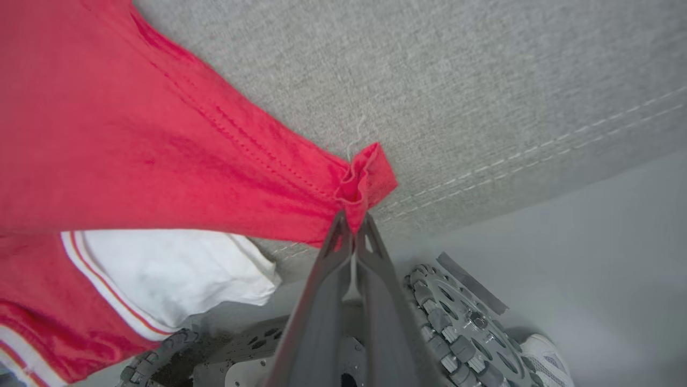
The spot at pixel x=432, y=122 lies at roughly 4.5 in from the camera.
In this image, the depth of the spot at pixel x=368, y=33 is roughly 4.1 in.
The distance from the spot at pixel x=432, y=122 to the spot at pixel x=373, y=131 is 1.0 in.
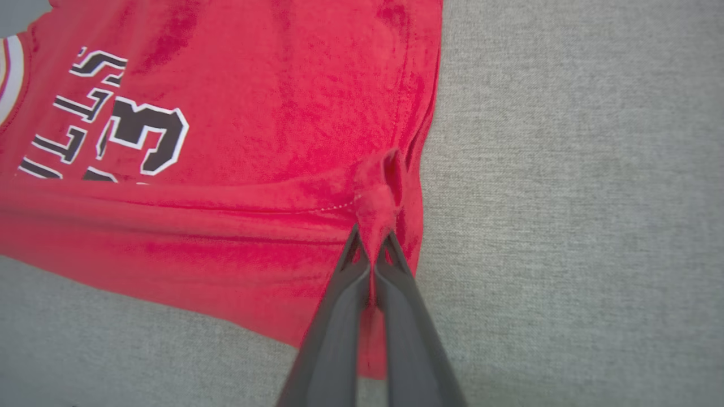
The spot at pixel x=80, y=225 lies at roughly 6.3 in from the camera.
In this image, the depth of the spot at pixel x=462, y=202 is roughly 5.0 in.
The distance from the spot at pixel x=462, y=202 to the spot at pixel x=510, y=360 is 2.7 in.
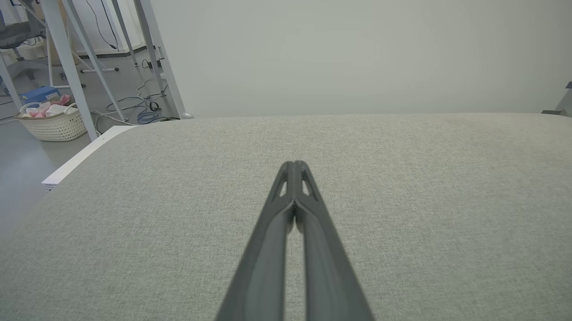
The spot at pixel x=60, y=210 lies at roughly 10.7 in from the camera.
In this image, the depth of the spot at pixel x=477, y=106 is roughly 24.9 in.
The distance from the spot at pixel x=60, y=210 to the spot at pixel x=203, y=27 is 20.2 in.
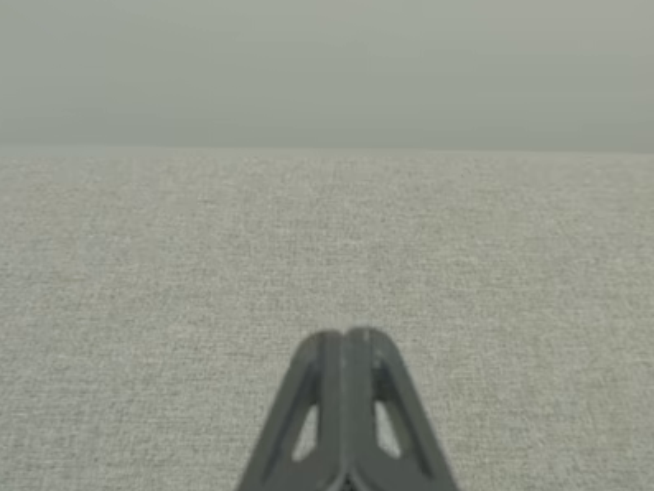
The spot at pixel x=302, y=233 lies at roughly 14.5 in from the camera.
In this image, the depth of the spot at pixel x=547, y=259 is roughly 13.9 in.
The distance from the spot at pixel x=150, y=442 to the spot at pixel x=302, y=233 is 5.4 in.
